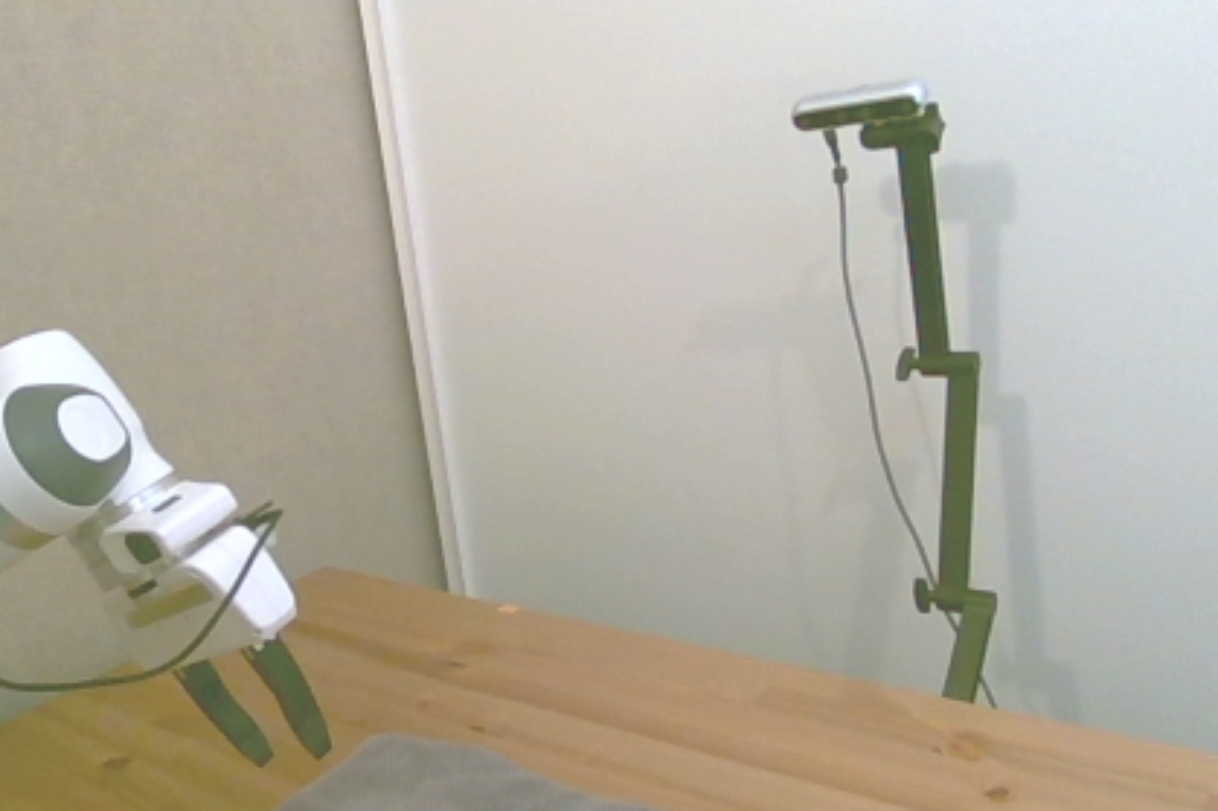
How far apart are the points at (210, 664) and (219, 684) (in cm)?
1.7
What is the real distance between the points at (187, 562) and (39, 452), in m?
0.121
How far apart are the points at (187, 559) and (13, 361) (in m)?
0.171
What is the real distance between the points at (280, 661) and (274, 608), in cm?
5.6
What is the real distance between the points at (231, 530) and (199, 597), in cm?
5.5
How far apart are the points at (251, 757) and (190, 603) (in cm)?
14.9
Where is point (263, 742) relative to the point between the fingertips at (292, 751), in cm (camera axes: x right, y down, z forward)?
-2.8, 0.2, 3.1
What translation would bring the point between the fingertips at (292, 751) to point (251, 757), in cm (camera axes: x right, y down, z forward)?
-3.5, 1.0, 2.2
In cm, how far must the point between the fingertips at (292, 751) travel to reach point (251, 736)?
4.4
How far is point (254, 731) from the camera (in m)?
0.873
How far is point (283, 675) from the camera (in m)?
0.792
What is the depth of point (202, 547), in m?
0.750
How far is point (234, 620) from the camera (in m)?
0.761
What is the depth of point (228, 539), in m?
0.758
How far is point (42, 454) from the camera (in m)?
0.675
